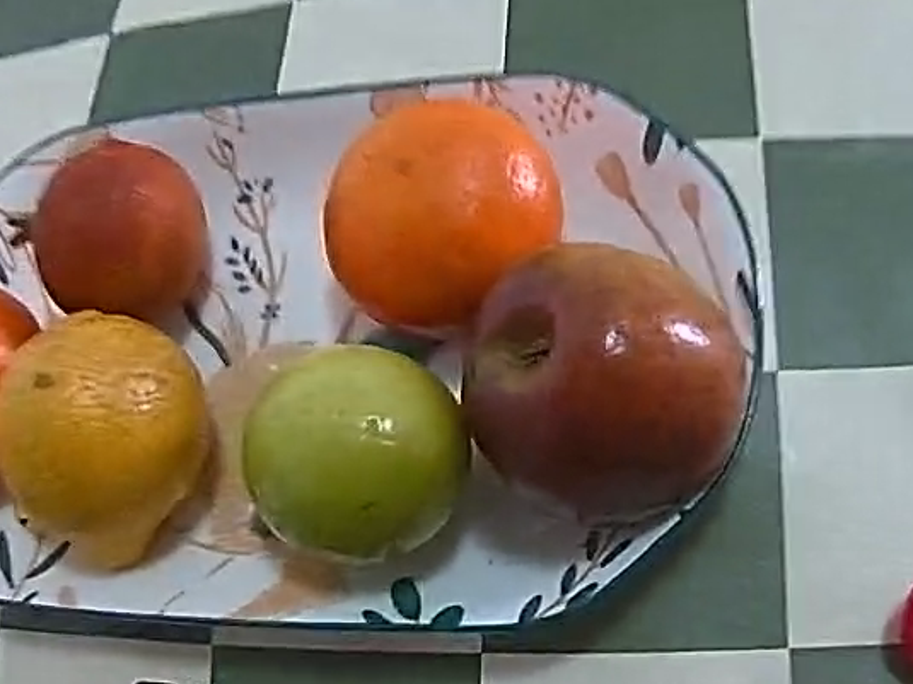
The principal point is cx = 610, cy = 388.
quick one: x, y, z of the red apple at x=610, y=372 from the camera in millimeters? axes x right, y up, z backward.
1, 6, -221
